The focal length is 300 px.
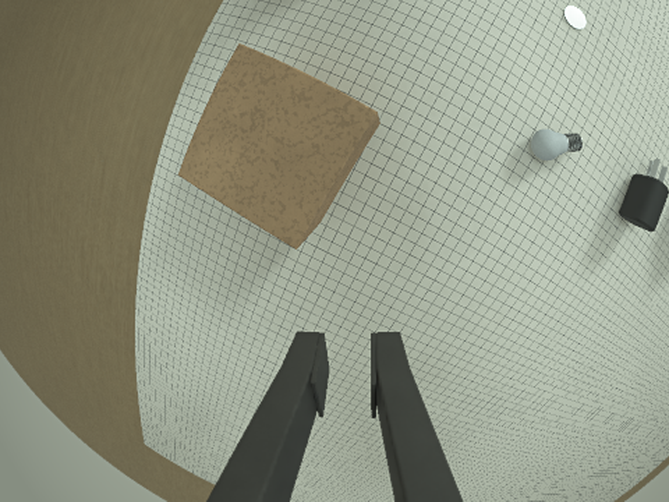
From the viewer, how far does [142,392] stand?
0.342 m

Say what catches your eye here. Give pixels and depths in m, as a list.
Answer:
- box [276, 144]: 0.144 m
- coin [574, 17]: 0.127 m
- bulb [555, 144]: 0.150 m
- charger [646, 198]: 0.135 m

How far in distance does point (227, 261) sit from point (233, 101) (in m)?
0.139

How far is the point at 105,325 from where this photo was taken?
142.7 cm

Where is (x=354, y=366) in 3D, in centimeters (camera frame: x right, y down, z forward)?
(1.6, 10.2, 25.6)

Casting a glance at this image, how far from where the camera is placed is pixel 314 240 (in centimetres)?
22.4

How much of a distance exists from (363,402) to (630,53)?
0.409 meters

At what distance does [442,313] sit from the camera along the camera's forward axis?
22.6cm

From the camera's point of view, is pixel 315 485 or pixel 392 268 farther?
pixel 315 485

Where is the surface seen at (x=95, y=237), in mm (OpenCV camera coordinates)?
(-1234, -66, 1225)

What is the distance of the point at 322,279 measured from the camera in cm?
23.3

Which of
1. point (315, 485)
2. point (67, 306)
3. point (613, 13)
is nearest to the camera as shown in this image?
point (613, 13)

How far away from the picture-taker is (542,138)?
0.505ft

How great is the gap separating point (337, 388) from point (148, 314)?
0.215 m

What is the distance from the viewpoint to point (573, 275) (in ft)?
0.642

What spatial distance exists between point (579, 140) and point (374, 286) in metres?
0.188

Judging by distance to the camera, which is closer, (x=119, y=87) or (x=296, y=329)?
(x=296, y=329)

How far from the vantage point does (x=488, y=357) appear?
9.17 inches
